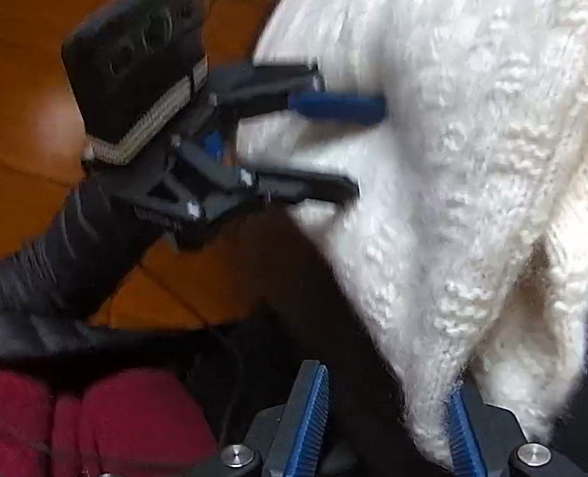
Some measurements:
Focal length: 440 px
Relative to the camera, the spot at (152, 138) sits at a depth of 25.1 cm.
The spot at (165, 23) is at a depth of 21.7 cm.
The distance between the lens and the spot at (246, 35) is 133.8 cm.
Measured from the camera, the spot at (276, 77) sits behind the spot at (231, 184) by 5.5 cm.
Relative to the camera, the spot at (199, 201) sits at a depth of 21.4 cm.
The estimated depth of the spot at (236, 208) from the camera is 20.9 cm.
